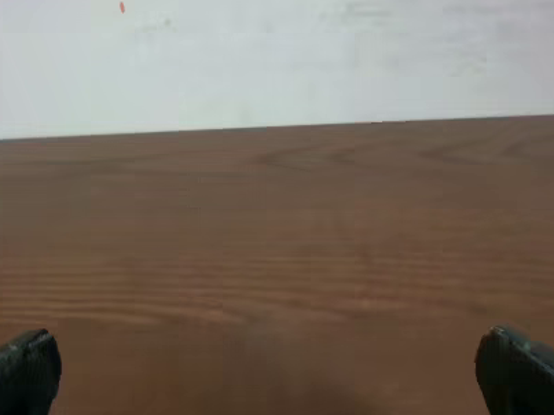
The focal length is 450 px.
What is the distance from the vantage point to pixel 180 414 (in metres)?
0.264

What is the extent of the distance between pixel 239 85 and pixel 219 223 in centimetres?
22.7

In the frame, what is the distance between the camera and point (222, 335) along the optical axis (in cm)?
31.2

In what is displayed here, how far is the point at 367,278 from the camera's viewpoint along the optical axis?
1.160ft

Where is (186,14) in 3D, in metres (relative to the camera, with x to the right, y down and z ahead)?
(-0.108, -0.229, 0.520)

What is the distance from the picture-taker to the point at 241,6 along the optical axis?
516 mm

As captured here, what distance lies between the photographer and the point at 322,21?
529mm

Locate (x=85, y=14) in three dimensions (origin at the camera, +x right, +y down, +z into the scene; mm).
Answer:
(-228, -230, 517)

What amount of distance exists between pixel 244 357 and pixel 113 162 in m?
0.337

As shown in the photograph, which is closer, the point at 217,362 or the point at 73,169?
the point at 217,362

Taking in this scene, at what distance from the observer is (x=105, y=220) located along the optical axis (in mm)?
435

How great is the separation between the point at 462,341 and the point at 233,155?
0.335m

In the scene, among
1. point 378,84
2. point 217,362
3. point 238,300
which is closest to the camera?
point 217,362

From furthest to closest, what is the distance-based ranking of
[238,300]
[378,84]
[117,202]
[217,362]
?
1. [378,84]
2. [117,202]
3. [238,300]
4. [217,362]

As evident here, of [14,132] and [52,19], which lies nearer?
[52,19]

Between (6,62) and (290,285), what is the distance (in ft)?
1.544

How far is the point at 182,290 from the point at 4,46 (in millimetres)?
416

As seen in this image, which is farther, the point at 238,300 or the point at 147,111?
the point at 147,111

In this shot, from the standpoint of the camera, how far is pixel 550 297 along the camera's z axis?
328mm

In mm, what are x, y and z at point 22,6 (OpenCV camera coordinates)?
(-300, -238, 510)

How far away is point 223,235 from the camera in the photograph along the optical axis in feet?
1.339

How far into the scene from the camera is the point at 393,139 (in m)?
0.559
